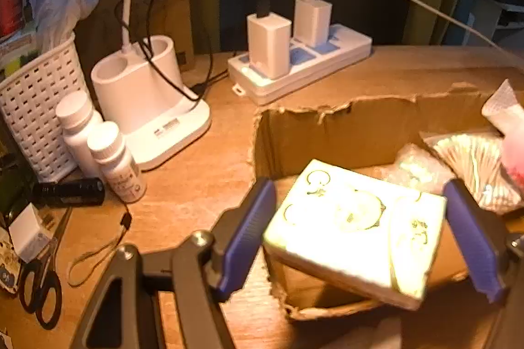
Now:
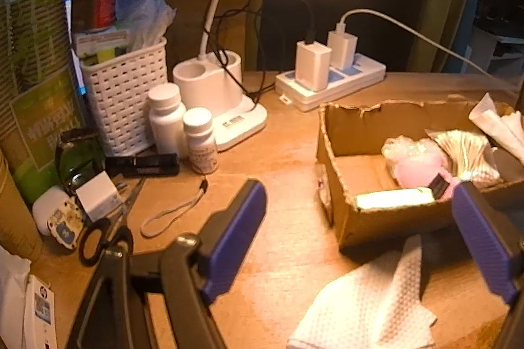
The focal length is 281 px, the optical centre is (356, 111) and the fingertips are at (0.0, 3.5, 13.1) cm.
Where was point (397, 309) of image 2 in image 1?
out of view
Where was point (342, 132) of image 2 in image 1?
[292, 144]
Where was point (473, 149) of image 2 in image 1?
[487, 162]
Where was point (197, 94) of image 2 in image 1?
[119, 98]
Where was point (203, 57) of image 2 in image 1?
[128, 48]
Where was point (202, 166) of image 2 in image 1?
[123, 195]
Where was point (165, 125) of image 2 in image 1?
[78, 146]
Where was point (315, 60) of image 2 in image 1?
[269, 39]
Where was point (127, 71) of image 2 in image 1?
[33, 84]
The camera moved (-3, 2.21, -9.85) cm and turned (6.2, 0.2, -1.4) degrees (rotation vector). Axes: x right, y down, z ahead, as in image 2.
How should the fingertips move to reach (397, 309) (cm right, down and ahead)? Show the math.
Match in image 1: out of view, so can't triangulate
Estimated depth: about 16.5 cm
Right of the camera: about 3.0 cm
Down from the camera: about 14.4 cm
Offset = (right, down, depth) - fingertips = (3.0, 14.4, 16.5) - (0.0, 3.5, 13.1) = (3.0, 10.9, 3.4) cm
Is that point where the fingertips would close? no
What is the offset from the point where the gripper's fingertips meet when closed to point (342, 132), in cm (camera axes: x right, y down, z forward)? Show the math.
Match in image 1: (292, 144)
Lens distortion: small
Without the rotation = (292, 144) rotated by (-6.2, -0.2, 1.4) degrees = (289, 174)
Shift in x = 289 - 342 = -53 px
Pixels from centre = 289 - 356 = -67 px
Depth = (focal length * move right - pixels from centre * move ahead) / shift = (281 * (-3) - (-67) * (-9.85)) / (-53) = (-843 - 659.95) / (-53) = -1502.95 / (-53) = 28.4 cm
Right of the camera = (x - centre x) * depth / focal length = (342 - 356) * 28.4 / 281 = -1.4 cm
Down from the camera = (y - centre y) * depth / focal length = (132 - 111) * 28.4 / 281 = 2.1 cm
Offset = (right, down, depth) - fingertips = (-1.4, 2.1, 28.4) - (0.0, 3.5, 13.1) = (-1.4, -1.4, 15.3) cm
Is that point where the fingertips would close? no
